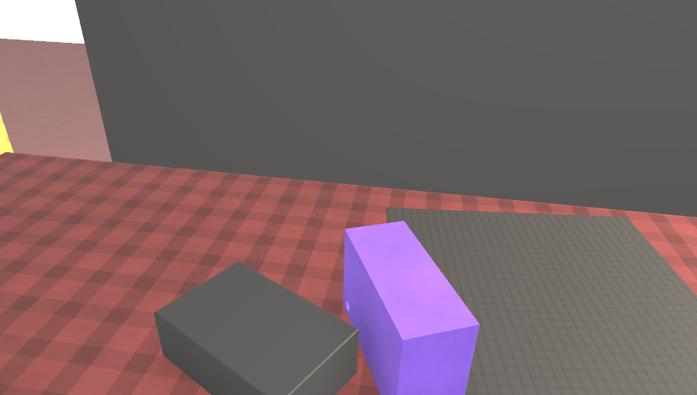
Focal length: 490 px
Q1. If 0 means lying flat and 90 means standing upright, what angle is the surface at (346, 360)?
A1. 90°.

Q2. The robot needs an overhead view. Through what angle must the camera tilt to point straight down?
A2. 61°.

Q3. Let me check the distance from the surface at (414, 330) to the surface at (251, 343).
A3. 0.109 meters.

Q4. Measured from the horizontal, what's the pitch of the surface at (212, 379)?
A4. 90°.

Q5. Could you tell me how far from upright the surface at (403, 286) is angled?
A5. 90°.

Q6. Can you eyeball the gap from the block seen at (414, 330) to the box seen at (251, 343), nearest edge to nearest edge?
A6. 0.010 meters.

